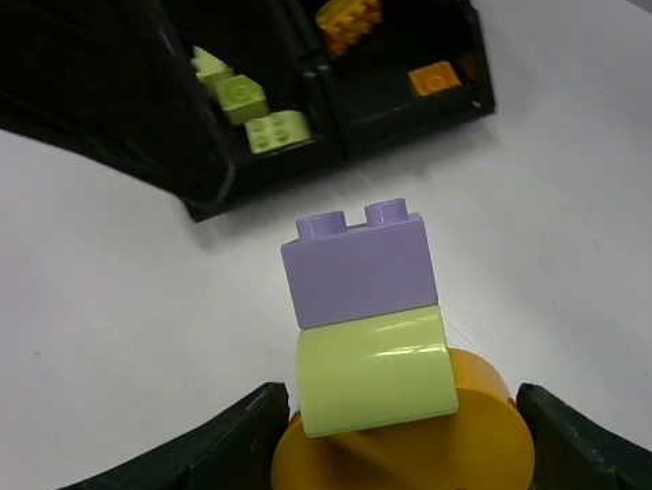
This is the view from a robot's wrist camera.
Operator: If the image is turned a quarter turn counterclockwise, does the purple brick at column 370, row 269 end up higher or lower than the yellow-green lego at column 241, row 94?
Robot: higher
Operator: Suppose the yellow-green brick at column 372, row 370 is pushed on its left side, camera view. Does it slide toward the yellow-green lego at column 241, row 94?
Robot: no
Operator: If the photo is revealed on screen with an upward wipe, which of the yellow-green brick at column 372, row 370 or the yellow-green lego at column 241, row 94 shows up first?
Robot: the yellow-green brick
